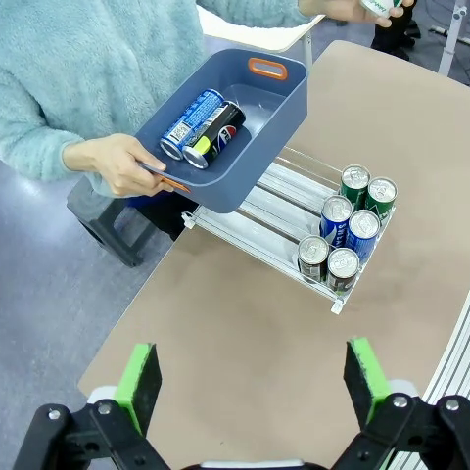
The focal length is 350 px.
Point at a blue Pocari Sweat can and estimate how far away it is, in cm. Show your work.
Position in the image: (337, 206)
Endpoints: (321, 218), (348, 223)
Span in pixels = sqrt((348 - 321)^2 + (223 - 218)^2) = 27 px
Real span ≈ 4.6 cm
Distance = focal length * real span / span in pixels = 350 * 4.6 / 27 = 59.6 cm
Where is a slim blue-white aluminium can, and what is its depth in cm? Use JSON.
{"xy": [180, 134], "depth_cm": 54.7}
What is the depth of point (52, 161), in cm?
50.8
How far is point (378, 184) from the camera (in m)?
0.579
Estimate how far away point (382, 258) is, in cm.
67.1
